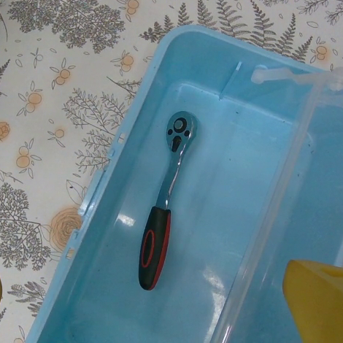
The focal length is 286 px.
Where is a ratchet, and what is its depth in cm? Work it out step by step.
Pixel: (165, 200)
Opposite edges: (145, 290), (185, 112)
Size in the image = sqrt((185 - 145)^2 + (290 - 112)^2) = 182 px
Actual size ≈ 14.9 cm
Depth = focal length * actual size / size in the image = 286 * 14.9 / 182 = 23.4 cm
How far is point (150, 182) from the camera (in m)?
0.250
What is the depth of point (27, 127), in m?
0.267
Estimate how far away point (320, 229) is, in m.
0.193
